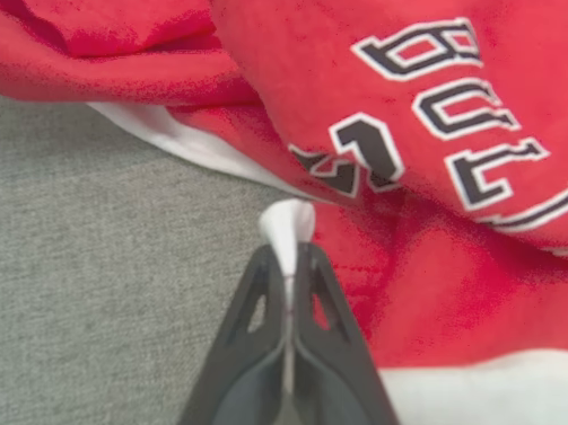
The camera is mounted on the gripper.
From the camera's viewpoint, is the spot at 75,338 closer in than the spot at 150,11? Yes.
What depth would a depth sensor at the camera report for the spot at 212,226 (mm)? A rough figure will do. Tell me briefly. Maybe 142 mm.
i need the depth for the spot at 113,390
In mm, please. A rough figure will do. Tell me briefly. 119 mm or so.
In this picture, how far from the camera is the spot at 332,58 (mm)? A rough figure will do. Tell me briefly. 104 mm, roughly.
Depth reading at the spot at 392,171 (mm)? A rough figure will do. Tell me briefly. About 100 mm.
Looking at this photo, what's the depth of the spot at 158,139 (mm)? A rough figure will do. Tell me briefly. About 154 mm from the camera.
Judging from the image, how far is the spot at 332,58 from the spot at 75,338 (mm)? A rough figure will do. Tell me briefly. Around 85 mm, point to point.
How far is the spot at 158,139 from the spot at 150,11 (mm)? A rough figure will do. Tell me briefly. Looks like 34 mm.
